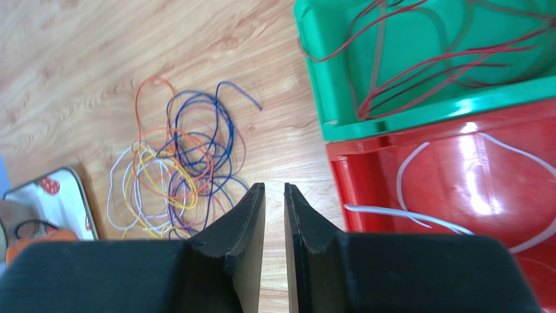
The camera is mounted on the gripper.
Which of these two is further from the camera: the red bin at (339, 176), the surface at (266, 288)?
The surface at (266, 288) is the more distant one.
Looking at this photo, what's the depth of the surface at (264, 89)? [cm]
Roughly 30.1 cm.
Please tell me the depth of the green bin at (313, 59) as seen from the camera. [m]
The green bin at (313, 59) sits about 0.221 m away.
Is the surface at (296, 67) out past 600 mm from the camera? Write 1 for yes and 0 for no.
0
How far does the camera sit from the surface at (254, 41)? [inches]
Estimated at 11.7 in.
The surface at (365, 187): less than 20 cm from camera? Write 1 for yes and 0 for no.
0
